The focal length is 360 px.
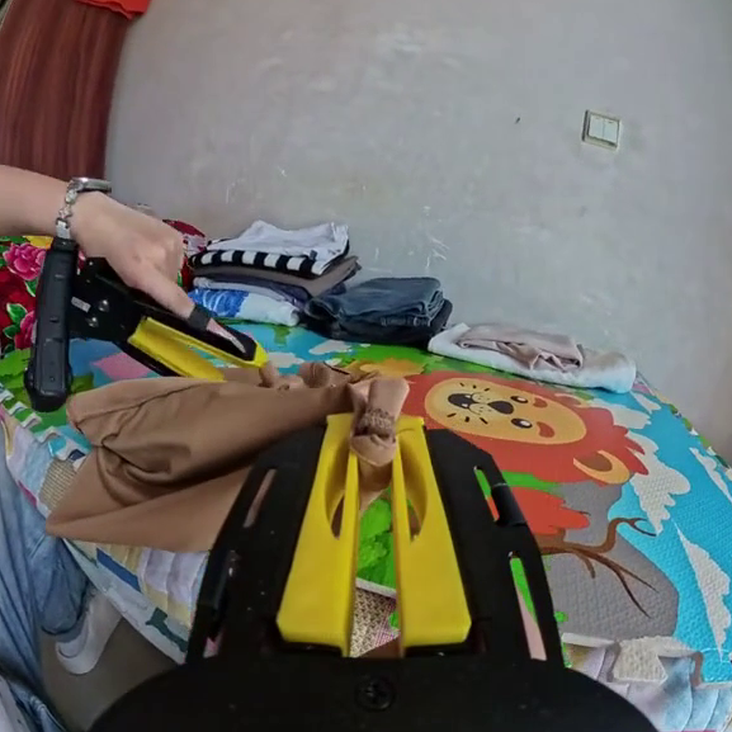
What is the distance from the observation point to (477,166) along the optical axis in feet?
3.340

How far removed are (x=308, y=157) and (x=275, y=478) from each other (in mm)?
1351

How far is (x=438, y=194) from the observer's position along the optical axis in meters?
1.085

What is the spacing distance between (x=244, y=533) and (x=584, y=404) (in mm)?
712

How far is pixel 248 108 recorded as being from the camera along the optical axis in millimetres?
1177

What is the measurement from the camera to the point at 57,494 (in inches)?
13.44

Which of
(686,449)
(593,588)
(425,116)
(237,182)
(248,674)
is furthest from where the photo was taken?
(237,182)

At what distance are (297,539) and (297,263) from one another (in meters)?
0.974

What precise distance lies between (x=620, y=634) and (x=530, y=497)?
17.3cm

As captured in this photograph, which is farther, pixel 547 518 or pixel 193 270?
pixel 193 270

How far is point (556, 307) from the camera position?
1.060 metres

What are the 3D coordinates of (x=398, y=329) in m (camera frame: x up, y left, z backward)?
(0.093, -0.081, -0.889)

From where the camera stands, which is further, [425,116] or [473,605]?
[425,116]

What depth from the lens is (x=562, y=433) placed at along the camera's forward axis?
0.487 meters

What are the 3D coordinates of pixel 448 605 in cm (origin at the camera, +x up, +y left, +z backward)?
(-4.5, -1.6, -5.6)

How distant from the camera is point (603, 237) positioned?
3.101ft

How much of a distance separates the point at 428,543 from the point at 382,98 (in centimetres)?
135.5

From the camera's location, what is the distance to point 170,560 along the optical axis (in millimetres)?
279

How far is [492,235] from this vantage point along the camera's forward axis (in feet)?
3.500

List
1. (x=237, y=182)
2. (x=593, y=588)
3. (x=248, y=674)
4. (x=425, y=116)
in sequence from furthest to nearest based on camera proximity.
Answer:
(x=237, y=182) → (x=425, y=116) → (x=593, y=588) → (x=248, y=674)

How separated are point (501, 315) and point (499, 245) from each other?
8.87 inches

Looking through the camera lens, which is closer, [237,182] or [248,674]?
[248,674]

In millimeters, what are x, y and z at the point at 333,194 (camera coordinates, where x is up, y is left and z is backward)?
(601, 116, -1190)
